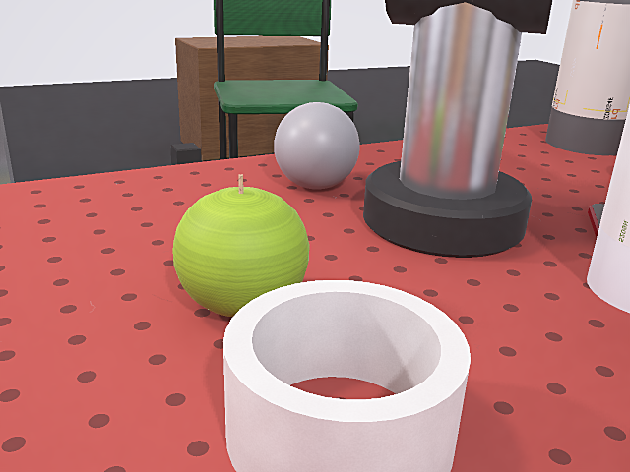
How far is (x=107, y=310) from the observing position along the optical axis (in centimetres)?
35.3

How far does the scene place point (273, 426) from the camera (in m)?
0.217

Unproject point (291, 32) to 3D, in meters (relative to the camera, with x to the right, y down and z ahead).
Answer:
(-0.084, -0.736, 2.242)

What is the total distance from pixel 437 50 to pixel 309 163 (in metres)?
0.146

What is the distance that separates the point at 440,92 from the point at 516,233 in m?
0.114

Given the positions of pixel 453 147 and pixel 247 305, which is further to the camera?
pixel 453 147

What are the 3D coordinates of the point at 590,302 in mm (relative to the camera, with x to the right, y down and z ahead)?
(169, 41, 381)

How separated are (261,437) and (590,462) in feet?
0.461

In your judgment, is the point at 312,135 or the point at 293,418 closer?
the point at 293,418

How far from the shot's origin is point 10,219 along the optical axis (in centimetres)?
46.3

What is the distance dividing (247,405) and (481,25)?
0.286 m

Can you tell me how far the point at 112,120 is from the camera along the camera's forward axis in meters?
3.484

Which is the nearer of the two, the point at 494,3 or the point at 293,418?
the point at 293,418

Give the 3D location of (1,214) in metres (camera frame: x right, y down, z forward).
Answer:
(-0.238, -0.016, 0.471)

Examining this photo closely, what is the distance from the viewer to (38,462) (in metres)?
0.247

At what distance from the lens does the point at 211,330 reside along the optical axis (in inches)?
13.29

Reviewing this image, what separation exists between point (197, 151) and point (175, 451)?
5.302 ft

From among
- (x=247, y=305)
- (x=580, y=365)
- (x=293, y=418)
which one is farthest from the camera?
(x=580, y=365)

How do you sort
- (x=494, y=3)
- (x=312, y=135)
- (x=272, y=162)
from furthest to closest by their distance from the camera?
(x=272, y=162) → (x=312, y=135) → (x=494, y=3)

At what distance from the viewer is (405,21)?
16.59 inches

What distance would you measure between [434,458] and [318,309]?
0.087 metres

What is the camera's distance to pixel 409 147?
44.6 centimetres

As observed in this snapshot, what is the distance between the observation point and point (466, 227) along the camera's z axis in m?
0.418
